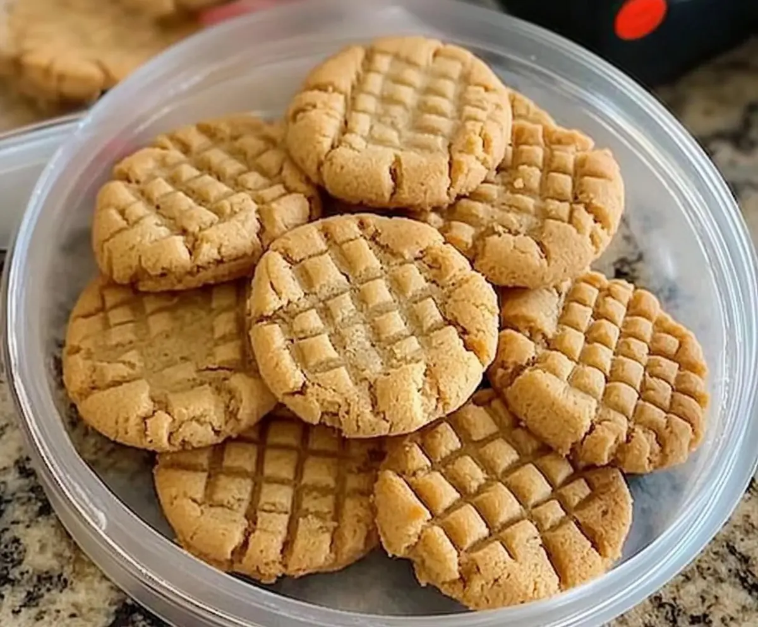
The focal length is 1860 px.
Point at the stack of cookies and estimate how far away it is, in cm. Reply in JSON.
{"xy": [386, 333], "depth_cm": 46.8}
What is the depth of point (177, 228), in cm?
49.1
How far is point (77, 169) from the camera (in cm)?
52.2
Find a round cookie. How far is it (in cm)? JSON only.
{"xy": [497, 510], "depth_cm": 45.8}
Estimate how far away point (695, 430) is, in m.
0.477
